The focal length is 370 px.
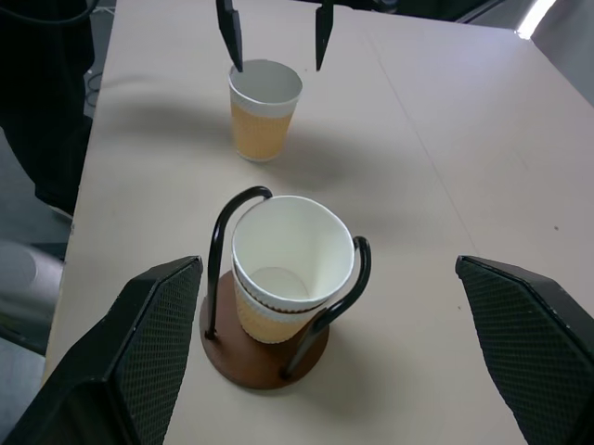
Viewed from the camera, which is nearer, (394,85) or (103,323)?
(103,323)

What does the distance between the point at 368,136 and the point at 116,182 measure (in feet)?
0.98

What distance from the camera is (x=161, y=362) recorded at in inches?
2.88

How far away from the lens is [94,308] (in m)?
0.28

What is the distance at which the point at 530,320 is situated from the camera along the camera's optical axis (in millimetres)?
73

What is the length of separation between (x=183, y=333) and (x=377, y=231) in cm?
31.5

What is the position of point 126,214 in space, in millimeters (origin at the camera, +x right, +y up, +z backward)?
(-153, 7, -338)

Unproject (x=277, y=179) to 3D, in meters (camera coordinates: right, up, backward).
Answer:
(-0.017, 0.046, -0.397)

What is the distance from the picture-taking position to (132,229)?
33.0 centimetres

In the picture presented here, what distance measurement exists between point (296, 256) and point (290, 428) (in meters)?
0.12

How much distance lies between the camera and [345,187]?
40.8 cm

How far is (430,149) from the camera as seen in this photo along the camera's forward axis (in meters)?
0.48

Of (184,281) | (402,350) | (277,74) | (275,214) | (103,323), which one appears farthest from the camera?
(277,74)

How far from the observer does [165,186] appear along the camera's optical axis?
364 mm

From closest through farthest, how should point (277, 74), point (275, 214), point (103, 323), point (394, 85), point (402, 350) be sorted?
point (103, 323) < point (275, 214) < point (402, 350) < point (277, 74) < point (394, 85)

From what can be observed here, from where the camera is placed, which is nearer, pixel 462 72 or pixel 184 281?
pixel 184 281

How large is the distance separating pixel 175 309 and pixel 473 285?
2.97 inches

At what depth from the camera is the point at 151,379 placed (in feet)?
0.23

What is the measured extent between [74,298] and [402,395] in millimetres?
269

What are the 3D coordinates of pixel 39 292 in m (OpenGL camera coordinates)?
(-0.302, -0.084, -0.433)

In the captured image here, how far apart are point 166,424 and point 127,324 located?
26 millimetres

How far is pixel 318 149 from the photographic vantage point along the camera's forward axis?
0.44 metres

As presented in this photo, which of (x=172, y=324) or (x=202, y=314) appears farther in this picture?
(x=202, y=314)
